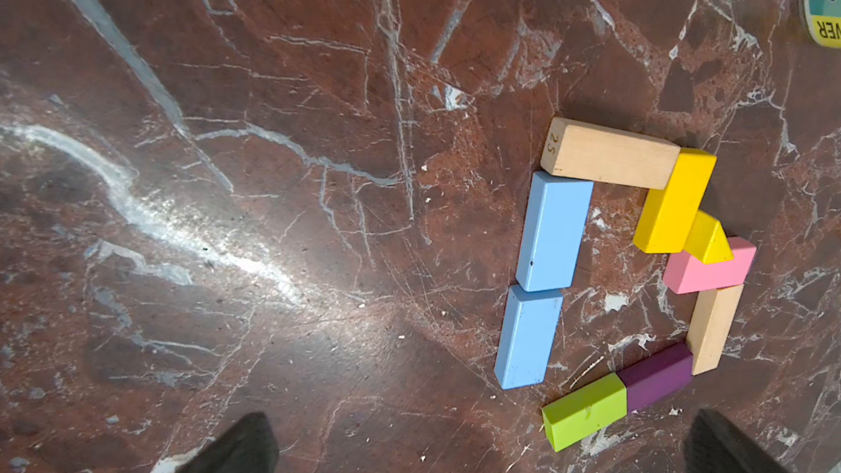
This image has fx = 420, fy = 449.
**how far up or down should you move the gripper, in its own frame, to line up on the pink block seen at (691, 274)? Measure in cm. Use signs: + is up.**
-7.7

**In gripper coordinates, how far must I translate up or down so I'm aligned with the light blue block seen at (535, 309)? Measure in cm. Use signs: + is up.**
-7.0

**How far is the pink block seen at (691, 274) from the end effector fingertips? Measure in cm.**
22.3

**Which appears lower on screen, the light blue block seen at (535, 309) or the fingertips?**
The fingertips.

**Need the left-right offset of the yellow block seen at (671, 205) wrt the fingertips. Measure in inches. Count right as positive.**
4.3

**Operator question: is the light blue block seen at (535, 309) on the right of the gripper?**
Yes.

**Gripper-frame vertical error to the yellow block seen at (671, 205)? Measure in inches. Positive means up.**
-1.0

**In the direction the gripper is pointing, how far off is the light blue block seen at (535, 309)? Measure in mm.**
121

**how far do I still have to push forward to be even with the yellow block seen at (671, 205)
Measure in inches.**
6.0

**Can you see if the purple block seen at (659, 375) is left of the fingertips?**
No.

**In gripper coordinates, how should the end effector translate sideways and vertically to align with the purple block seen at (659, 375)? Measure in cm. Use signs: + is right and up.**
[13.1, -16.0]

